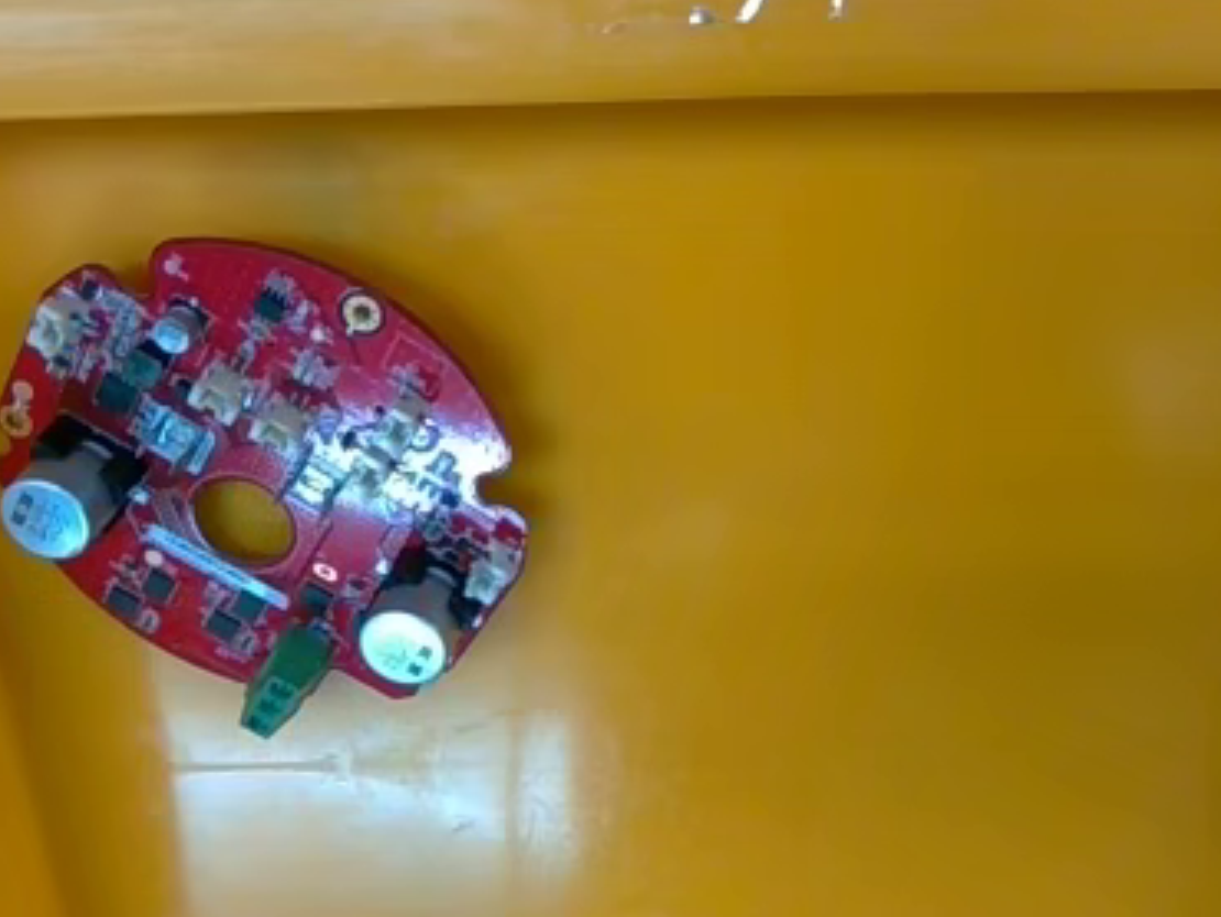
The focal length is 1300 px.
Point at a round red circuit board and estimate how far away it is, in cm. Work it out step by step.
Location: (255, 483)
Endpoints: (24, 347), (508, 589)
Apparent span = √((508 − 24)² + (589 − 347)²) = 541 px
True span ≈ 9.0 cm
Depth = focal length × true span / apparent span = 1300 × 9.0 / 541 = 21.6 cm
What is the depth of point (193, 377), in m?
0.215
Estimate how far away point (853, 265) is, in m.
0.220
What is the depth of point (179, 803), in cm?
26.6
